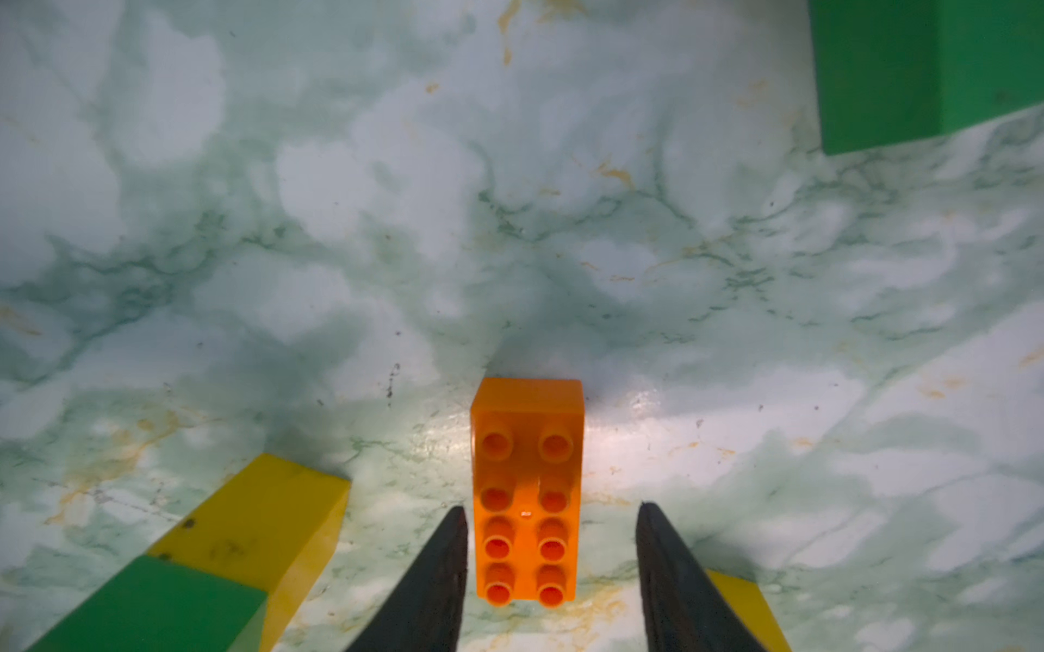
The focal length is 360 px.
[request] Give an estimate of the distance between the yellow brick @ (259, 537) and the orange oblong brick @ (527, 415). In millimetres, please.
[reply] 83 mm
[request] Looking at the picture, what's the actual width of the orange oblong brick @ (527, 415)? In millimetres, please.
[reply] 30 mm
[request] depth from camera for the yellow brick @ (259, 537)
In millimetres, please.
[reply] 102 mm
